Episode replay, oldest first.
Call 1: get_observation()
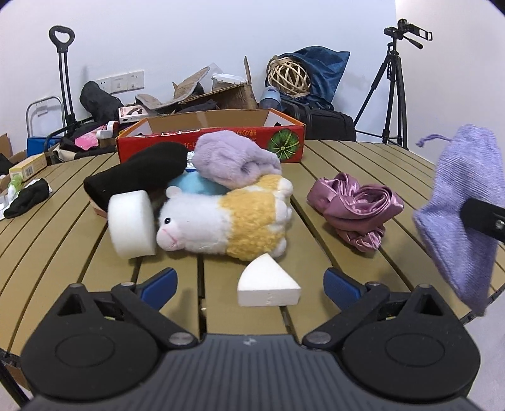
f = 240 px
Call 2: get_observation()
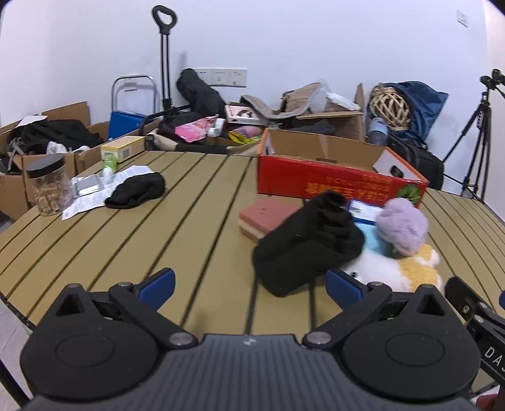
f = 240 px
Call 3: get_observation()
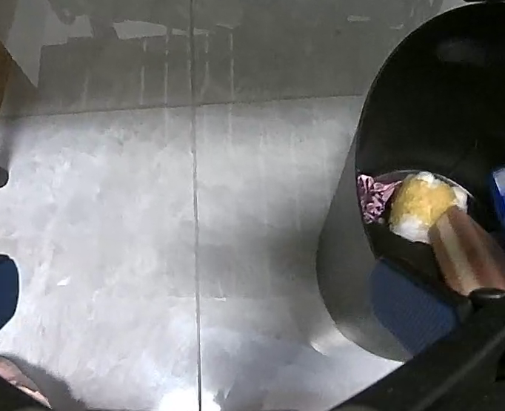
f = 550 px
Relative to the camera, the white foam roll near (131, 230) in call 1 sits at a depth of 17.2 cm.
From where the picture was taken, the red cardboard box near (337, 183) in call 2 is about 38.0 cm away.
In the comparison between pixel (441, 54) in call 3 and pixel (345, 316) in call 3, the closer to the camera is pixel (441, 54) in call 3.
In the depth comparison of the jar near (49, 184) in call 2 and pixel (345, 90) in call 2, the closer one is the jar near (49, 184) in call 2.
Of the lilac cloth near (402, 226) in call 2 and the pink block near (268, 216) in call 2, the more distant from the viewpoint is the pink block.
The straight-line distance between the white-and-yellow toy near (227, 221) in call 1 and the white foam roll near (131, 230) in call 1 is 7.9 cm.
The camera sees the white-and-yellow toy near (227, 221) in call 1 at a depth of 17.7 cm.
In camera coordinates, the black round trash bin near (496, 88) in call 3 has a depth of 37.0 cm.
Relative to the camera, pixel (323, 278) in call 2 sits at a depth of 24.9 cm.
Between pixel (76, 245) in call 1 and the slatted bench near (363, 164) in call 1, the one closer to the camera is pixel (76, 245) in call 1.
